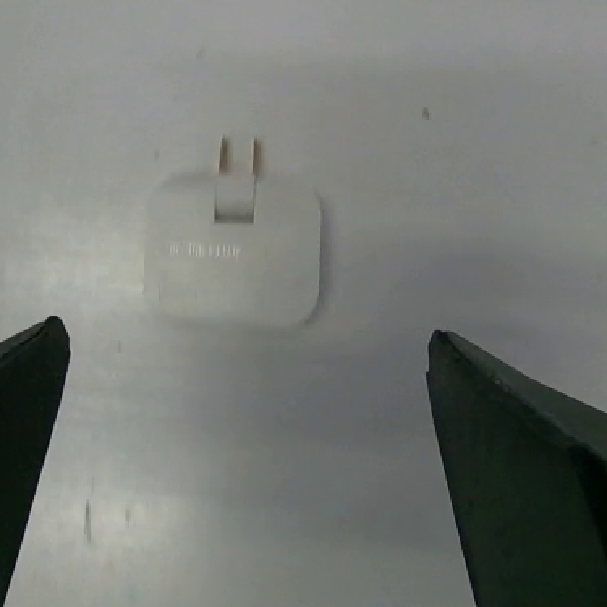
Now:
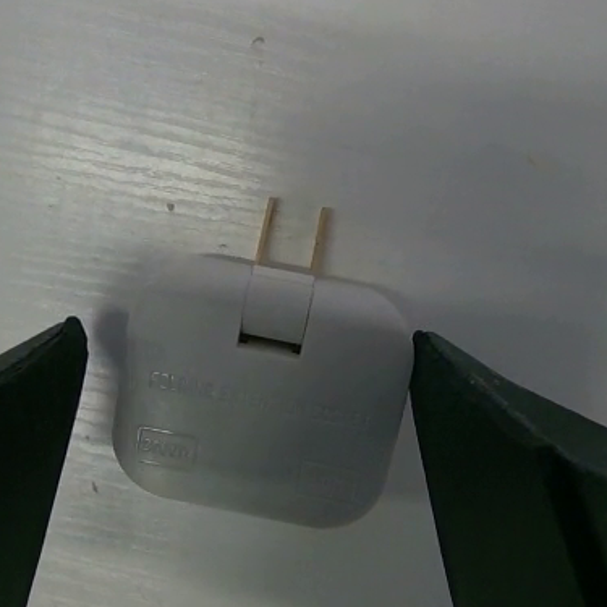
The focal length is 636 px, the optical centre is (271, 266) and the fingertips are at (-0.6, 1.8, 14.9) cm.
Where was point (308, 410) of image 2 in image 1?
[262, 256]
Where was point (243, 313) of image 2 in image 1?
[215, 203]
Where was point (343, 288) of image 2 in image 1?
[274, 183]
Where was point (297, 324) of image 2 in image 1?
[248, 205]
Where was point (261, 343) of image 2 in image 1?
[229, 219]
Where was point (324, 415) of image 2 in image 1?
[273, 258]
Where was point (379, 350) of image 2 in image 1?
[300, 215]
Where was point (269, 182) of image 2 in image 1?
[220, 128]
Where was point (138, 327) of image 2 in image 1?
[151, 218]
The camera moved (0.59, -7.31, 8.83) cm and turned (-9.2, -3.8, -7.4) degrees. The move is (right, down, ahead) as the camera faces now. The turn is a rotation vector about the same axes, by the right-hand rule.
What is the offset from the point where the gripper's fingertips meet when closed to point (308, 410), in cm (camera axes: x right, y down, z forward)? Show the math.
Same point in image 1: (262, 256)
Lens distortion: small
With the camera's turn undone = (262, 256) rotated by (9.2, 3.8, 7.4) degrees = (312, 155)
Shift in y = 155 − 410 = -255 px
Pixels from centre = 155 − 266 = -111 px
Depth = (focal length × move down − pixels from centre × move ahead) / shift = (636 × (-7.31) − (-111) × 8.83) / (-255) = (-4649.16 − (-980.13)) / (-255) = -3669.03 / (-255) = 14.4 cm
Right of the camera = (x − centre x) × depth / focal length = (308 − 271) × 14.4 / 636 = 0.8 cm
Down from the camera = (y − centre y) × depth / focal length = (410 − 266) × 14.4 / 636 = 3.3 cm
From the fingertips = (right, down, depth) − fingertips = (0.8, 3.3, 14.4) − (-0.6, 1.8, 14.9) = (1.4, 1.5, -0.5) cm
If I closed now, would that point be between the fingertips? yes
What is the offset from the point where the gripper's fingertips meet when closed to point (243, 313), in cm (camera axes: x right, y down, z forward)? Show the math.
Same point in image 1: (215, 203)
Lens distortion: small
With the camera's turn undone = (215, 203) rotated by (9.2, 3.8, 7.4) degrees = (272, 94)
Shift in y = 94 − 313 = -219 px
Pixels from centre = 94 − 266 = -172 px
Depth = (focal length × move down − pixels from centre × move ahead) / shift = (636 × (-7.31) − (-172) × 8.83) / (-219) = (-4649.16 − (-1518.76)) / (-219) = -3130.4 / (-219) = 14.3 cm
Right of the camera = (x − centre x) × depth / focal length = (243 − 271) × 14.3 / 636 = -0.6 cm
Down from the camera = (y − centre y) × depth / focal length = (313 − 266) × 14.3 / 636 = 1.1 cm
From the fingertips = (right, down, depth) − fingertips = (-0.6, 1.1, 14.3) − (-0.6, 1.8, 14.9) = (0.0, -0.7, -0.6) cm
If I closed now, would that point be between the fingertips? yes
